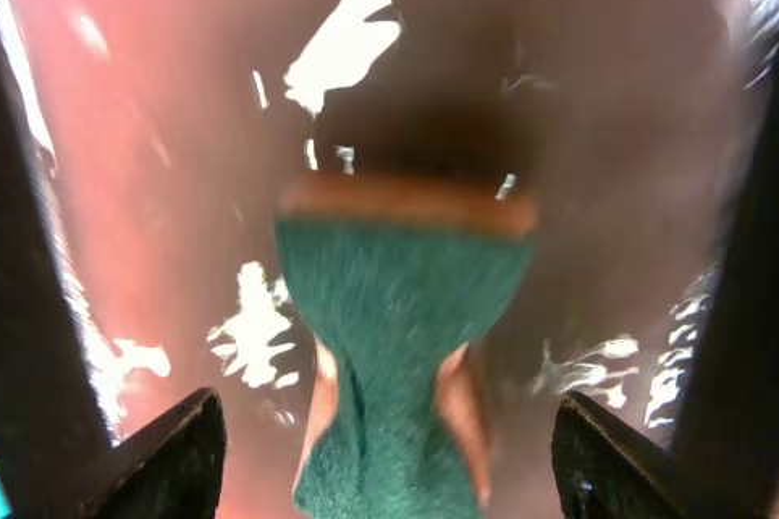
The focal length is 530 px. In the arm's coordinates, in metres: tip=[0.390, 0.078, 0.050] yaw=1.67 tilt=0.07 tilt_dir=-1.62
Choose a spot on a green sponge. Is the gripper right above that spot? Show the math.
Green sponge: pixel (403, 290)
Where the gripper would land: (392, 351)
Gap right in the image ≈ 0.001 m
Gap up in the image ≈ 0.015 m
Image right, in the arm's axes = (cos(yaw), sin(yaw)) = (cos(1.67), sin(1.67)) = (-0.099, 0.995)
Image up, in the arm's axes = (-sin(yaw), cos(yaw)) = (-0.995, -0.099)
Move = gap right × image right + gap up × image up = 0.001 × (-0.099, 0.995) + 0.015 × (-0.995, -0.099) = (-0.015, 0.000) m
New position = tip + move = (0.390, 0.078) + (-0.015, 0.000) = (0.375, 0.078) m
Length of the move = √((-0.015)² + 0.000²) = 0.015 m
Lined up (within 0.02 m)? 0.015 < 0.02, so yes
